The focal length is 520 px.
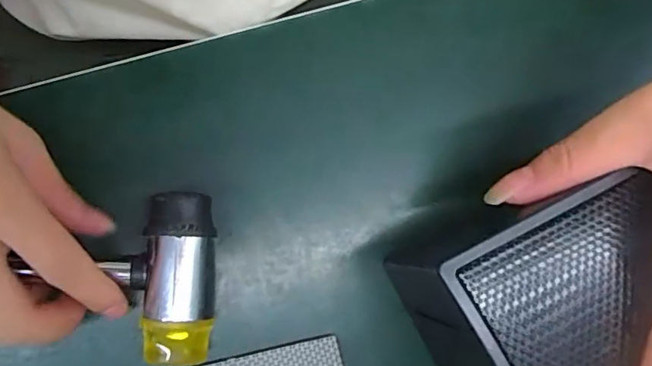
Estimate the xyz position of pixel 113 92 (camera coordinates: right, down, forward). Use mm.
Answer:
(-117, -50, 268)

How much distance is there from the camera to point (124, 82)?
0.270 metres

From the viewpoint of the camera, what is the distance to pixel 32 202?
0.644 feet

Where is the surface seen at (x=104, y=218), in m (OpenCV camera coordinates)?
(-0.111, 0.018, 0.244)

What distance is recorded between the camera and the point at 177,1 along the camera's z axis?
1.302ft

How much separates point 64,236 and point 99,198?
55mm

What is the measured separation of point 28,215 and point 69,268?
0.029 meters

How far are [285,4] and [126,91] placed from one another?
0.221 metres

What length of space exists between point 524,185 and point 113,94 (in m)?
0.204

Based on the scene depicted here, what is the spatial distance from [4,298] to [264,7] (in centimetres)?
32.9

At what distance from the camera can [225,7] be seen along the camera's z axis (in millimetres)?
423

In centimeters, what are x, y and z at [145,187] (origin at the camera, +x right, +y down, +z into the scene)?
(-9.9, 0.2, 26.9)

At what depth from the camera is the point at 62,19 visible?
404 millimetres

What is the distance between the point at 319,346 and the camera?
27.0cm

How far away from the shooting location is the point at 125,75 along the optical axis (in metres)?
0.270

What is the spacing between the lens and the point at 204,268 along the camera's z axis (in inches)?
9.59

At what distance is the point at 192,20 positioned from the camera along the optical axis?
41.4 cm
